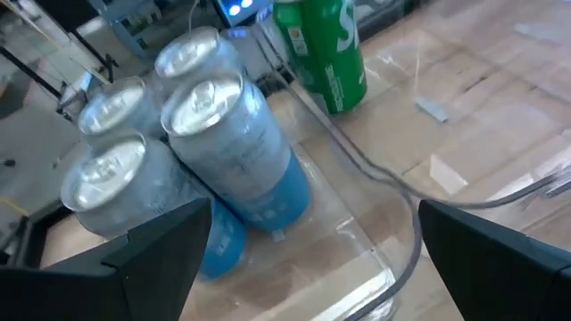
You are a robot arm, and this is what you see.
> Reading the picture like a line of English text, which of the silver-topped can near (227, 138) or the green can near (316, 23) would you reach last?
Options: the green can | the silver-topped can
the green can
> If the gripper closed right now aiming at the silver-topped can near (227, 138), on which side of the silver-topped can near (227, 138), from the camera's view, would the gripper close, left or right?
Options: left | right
right
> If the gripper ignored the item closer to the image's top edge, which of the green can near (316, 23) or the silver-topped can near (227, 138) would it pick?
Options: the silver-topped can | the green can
the silver-topped can
